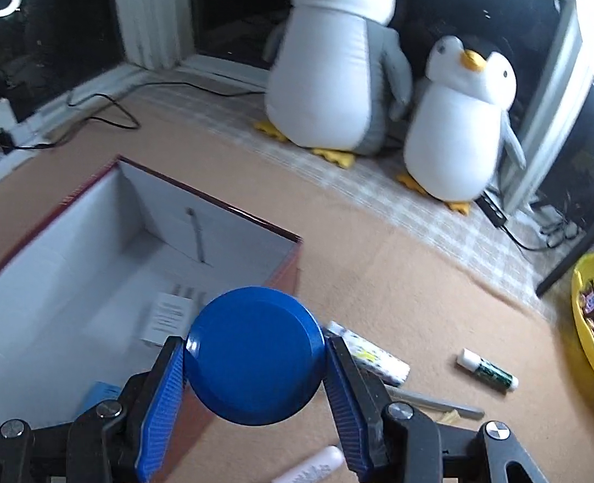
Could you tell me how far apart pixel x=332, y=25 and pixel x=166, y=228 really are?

29.7 centimetres

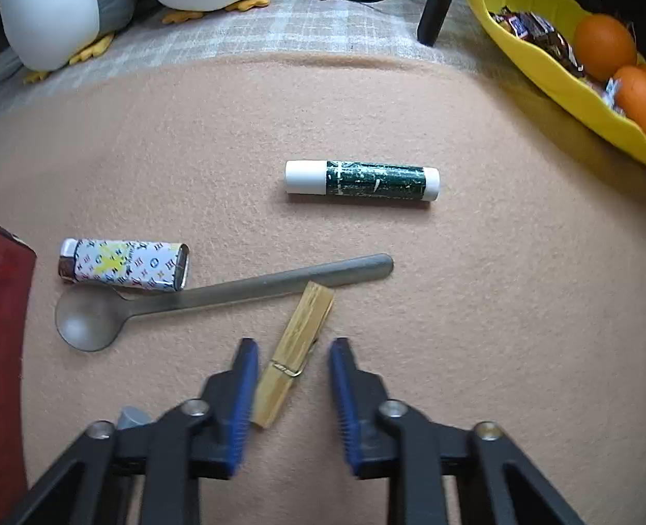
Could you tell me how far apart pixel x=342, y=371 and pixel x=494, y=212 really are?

11.3 centimetres

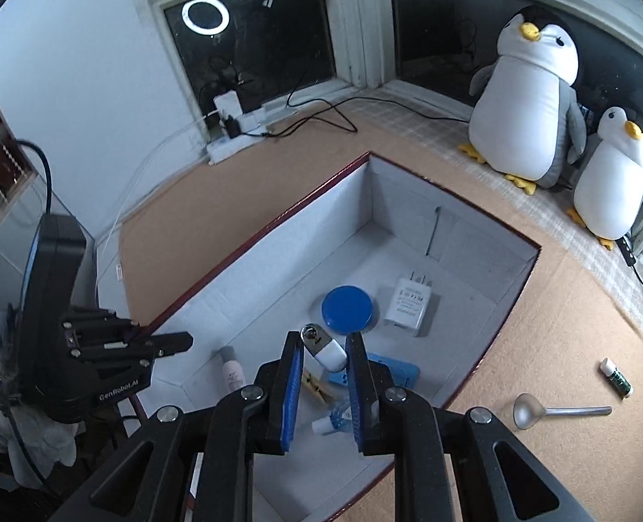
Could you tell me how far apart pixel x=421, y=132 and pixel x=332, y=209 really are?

32.3 centimetres

